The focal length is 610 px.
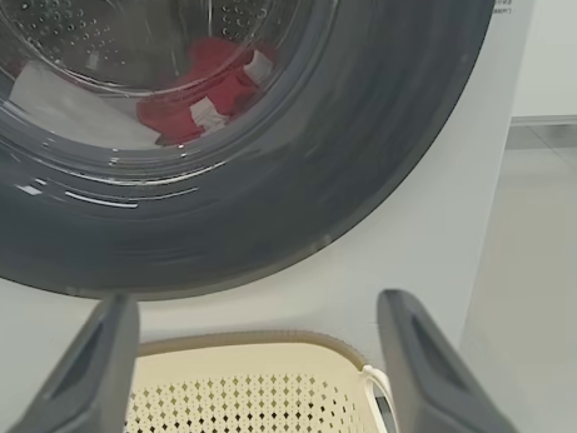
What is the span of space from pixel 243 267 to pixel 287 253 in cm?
3.5

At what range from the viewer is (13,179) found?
43.8 cm

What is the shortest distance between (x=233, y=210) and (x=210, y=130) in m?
0.07

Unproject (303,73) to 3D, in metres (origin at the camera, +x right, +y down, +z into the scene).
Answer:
(0.012, -0.107, 0.462)

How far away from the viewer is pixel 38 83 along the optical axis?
0.46 meters

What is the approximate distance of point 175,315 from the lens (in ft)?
1.66

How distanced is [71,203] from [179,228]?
8.3 centimetres

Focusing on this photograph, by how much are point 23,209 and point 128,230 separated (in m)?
0.08

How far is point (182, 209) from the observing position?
469mm

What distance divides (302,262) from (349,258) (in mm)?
39

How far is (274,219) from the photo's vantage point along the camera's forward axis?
0.46 metres

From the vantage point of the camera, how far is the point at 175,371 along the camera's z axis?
0.52m

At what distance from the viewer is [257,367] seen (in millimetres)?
538

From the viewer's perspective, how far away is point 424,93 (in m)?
0.42

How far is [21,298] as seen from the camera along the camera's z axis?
479mm

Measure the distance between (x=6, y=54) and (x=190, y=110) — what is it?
0.14 meters

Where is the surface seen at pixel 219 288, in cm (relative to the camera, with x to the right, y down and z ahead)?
(-5.2, 5.5, 46.5)

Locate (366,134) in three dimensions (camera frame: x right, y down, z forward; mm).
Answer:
(55, -58, 439)
